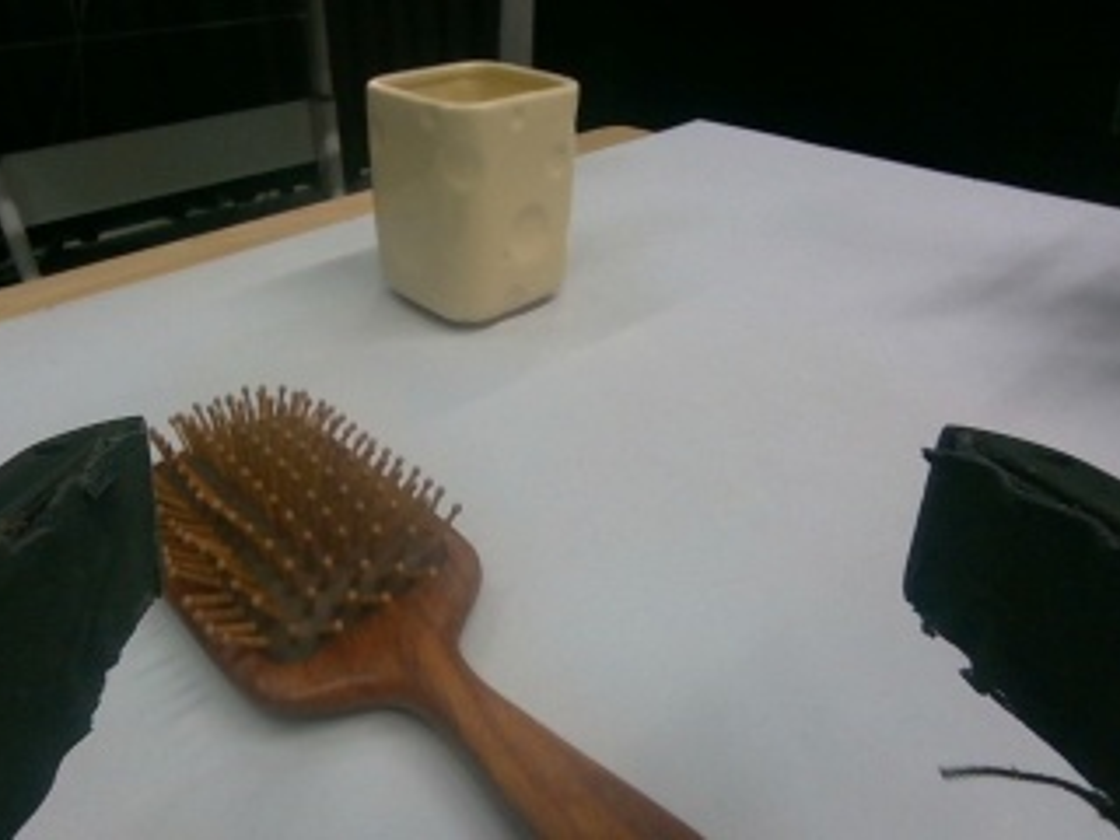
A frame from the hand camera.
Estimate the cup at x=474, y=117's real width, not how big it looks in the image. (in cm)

9.6

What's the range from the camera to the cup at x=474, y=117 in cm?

32.5

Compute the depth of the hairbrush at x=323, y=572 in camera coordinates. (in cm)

21.5

